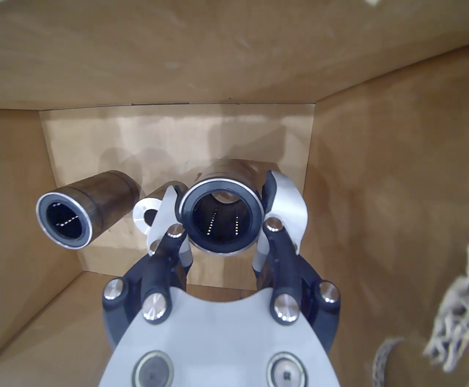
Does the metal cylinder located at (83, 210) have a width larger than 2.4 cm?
Yes
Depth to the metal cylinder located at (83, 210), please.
~12.6 cm
